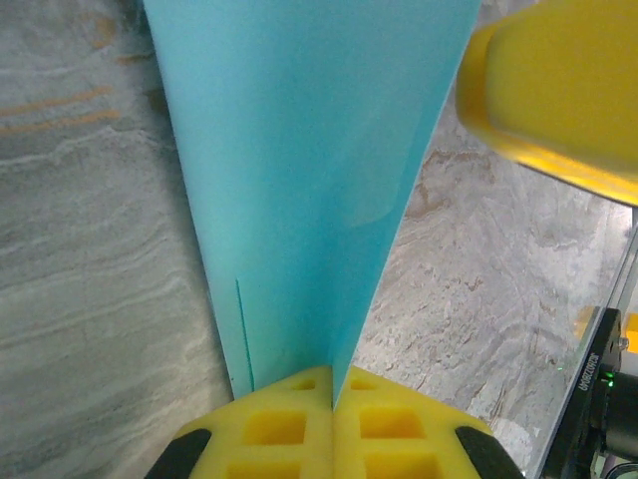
how much to nudge the hand left or right for the blue paper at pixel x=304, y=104
Answer: Left 0.2 inches
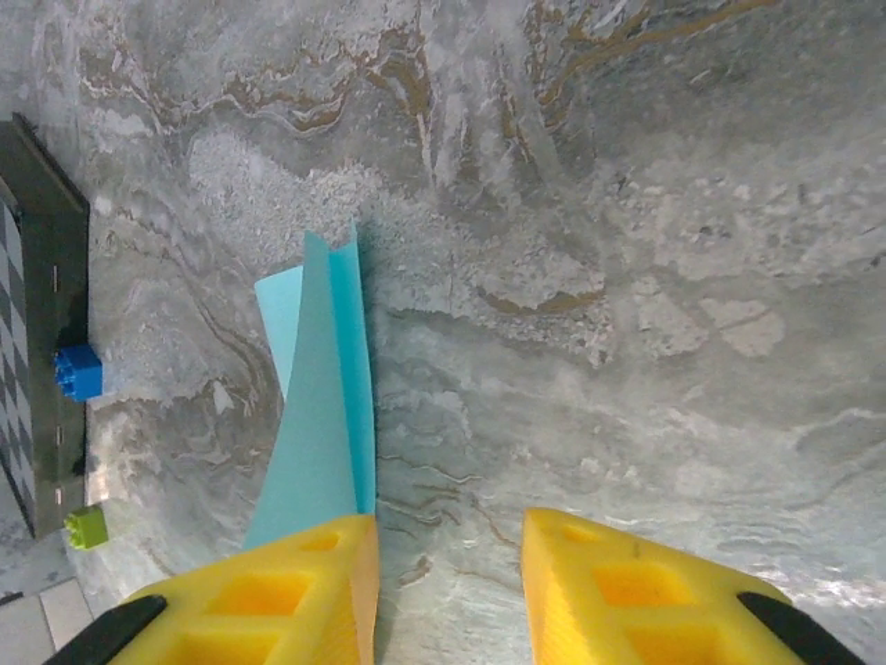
how much to nudge the hand left or right for the paper at pixel x=321, y=470
A. left 1.7 inches
B. right 1.7 inches
Answer: A
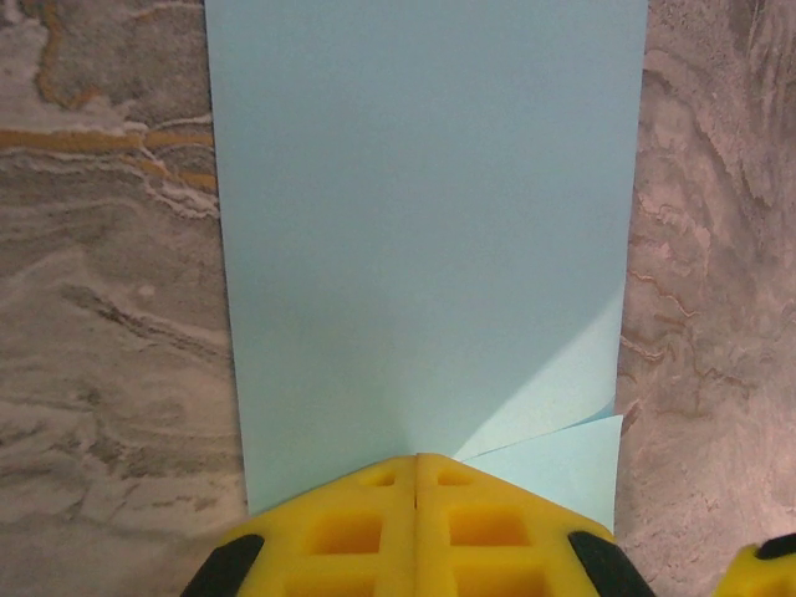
how much to nudge the hand left or right for the paper at pixel x=427, y=158
Answer: Right 0.1 inches
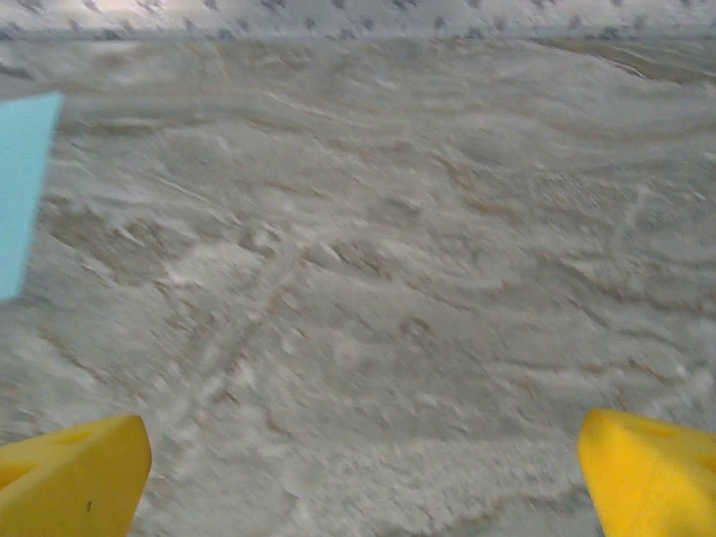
how much to nudge the hand left or right for the blue block
A. left 10.0 inches
B. right 10.0 inches
Answer: A
